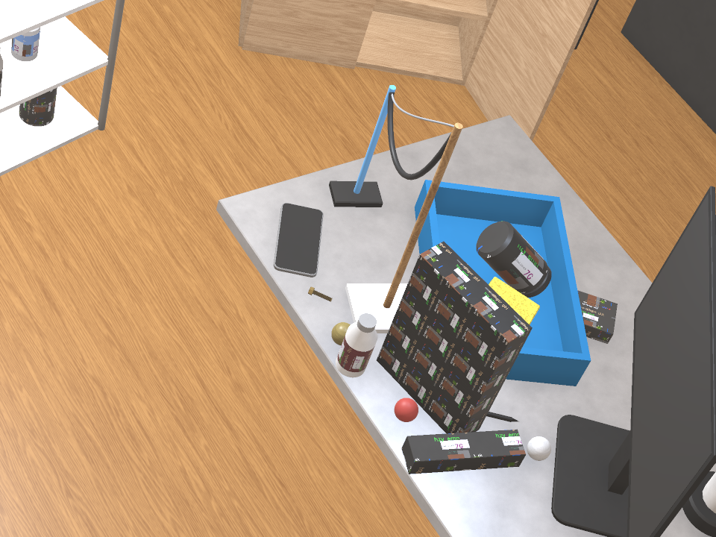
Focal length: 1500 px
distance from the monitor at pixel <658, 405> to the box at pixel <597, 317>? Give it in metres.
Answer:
Close to 0.42 meters.
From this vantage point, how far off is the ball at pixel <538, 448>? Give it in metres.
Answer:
Close to 2.44 meters.
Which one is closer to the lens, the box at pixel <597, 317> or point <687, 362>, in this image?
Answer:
Point <687, 362> is nearer the lens.
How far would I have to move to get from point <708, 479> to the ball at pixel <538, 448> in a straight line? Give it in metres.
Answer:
They're about 0.30 meters apart.
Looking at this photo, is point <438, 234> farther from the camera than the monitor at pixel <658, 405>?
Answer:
Yes.
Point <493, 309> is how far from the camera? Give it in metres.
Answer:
Roughly 2.29 meters.
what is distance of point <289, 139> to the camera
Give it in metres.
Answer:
Close to 3.76 meters.
